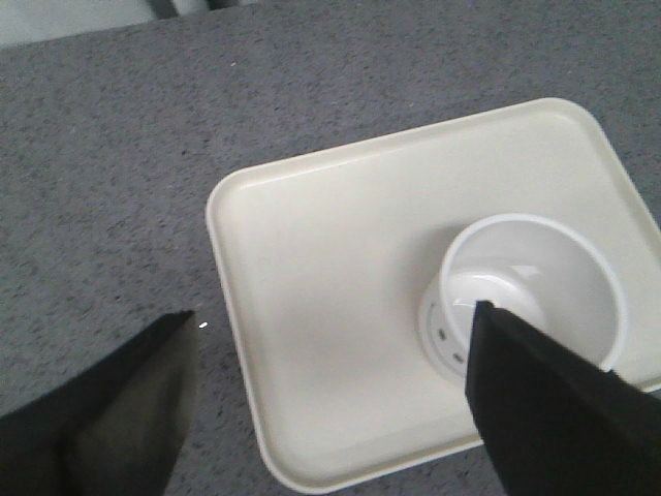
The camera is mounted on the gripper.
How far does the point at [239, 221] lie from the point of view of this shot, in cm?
36.0cm.
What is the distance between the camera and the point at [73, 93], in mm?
397mm.
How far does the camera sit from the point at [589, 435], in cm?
7.3cm.
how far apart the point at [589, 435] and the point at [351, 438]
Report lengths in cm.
25.8cm.
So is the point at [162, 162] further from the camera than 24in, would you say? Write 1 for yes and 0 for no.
0
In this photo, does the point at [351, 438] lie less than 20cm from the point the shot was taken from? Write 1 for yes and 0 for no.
0
